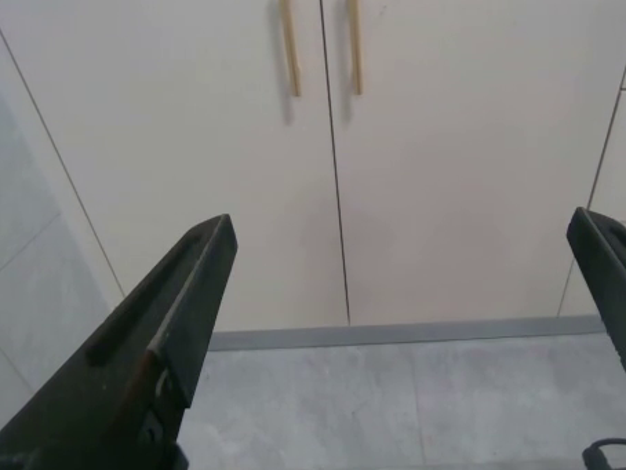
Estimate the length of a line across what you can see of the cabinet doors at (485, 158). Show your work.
Actual size ~ 39.0 cm
Edge pixels: (338, 158), (597, 158)
Size in pixels = 597 - 338 = 259 px
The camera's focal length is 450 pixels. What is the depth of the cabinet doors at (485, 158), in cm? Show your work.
Distance from the camera = focal length * actual size / size in pixels = 450 * 39.0 / 259 = 67.8 cm
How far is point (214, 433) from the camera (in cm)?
82.3
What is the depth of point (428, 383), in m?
0.891
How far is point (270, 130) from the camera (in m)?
0.616
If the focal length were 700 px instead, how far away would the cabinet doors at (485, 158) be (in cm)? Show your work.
Distance from the camera = focal length * actual size / size in pixels = 700 * 39.0 / 259 = 105.4 cm
